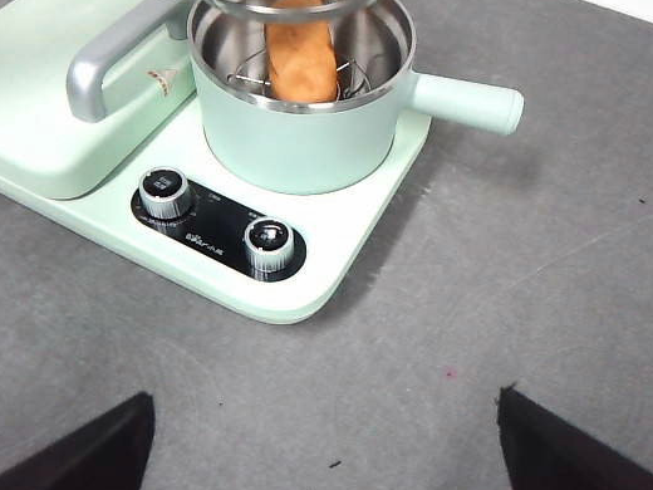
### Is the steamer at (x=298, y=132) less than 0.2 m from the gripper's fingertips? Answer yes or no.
No

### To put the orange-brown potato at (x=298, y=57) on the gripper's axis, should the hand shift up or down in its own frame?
Up

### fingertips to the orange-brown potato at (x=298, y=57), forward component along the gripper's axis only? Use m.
Roughly 0.310 m

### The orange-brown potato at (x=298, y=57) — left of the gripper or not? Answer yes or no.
Yes

